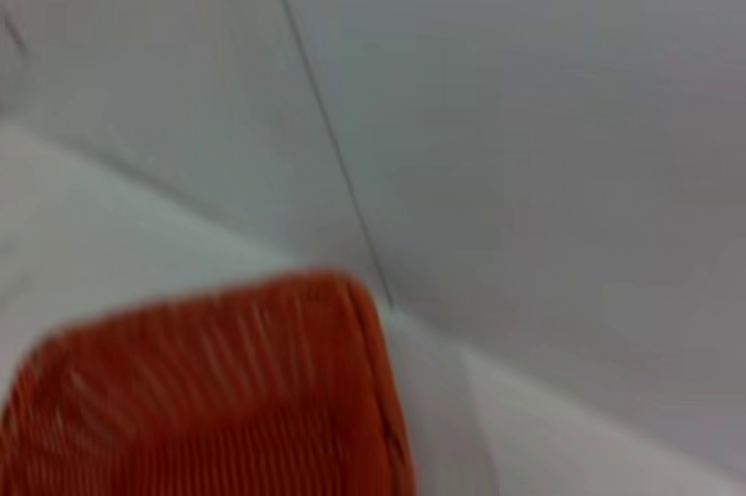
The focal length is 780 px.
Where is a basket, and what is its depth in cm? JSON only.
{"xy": [252, 389], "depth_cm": 45.6}
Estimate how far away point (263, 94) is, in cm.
44.0
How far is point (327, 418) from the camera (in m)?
0.445
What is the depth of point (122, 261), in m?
0.599
